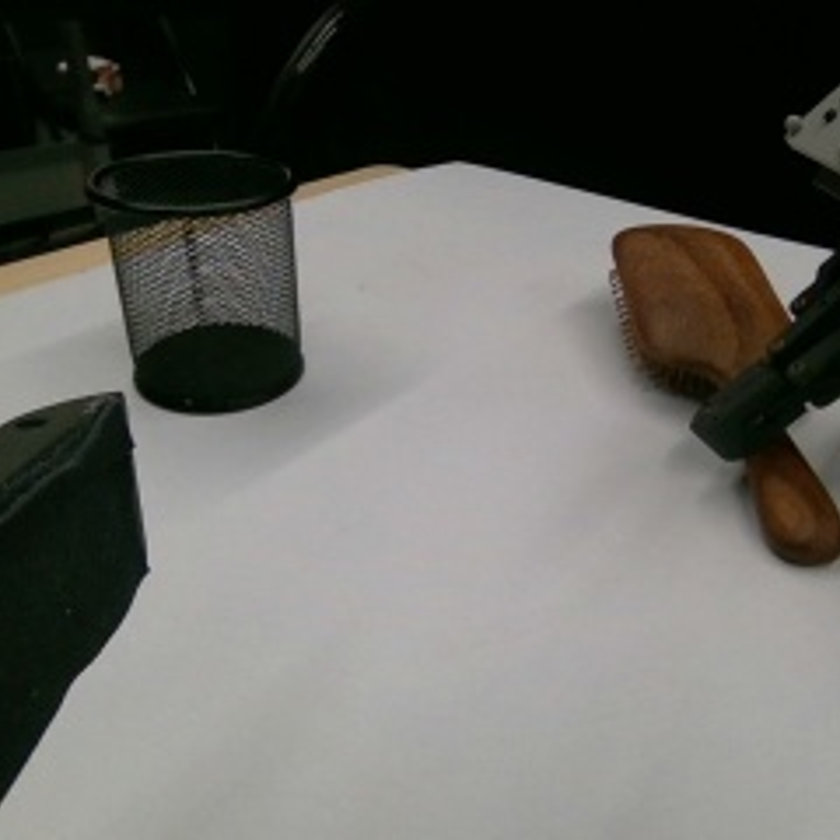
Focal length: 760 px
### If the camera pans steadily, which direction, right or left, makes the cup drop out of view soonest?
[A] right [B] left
A

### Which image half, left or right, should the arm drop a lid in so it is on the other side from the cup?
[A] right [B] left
A

